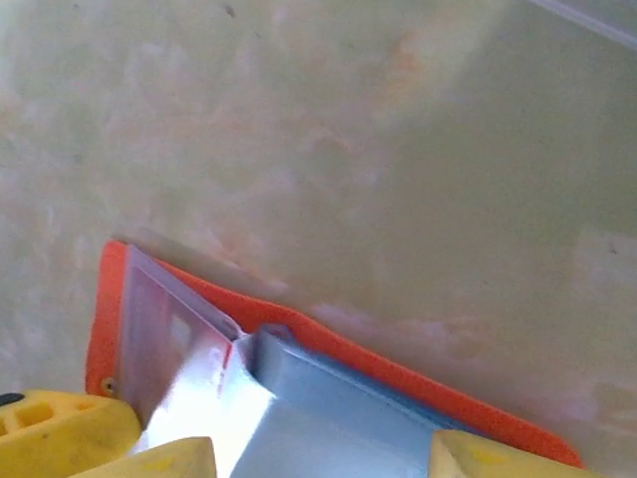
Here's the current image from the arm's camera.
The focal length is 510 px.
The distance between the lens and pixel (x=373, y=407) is 11 cm.
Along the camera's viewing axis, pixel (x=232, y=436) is 13 cm out.
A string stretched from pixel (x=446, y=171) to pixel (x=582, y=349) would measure 4 cm.
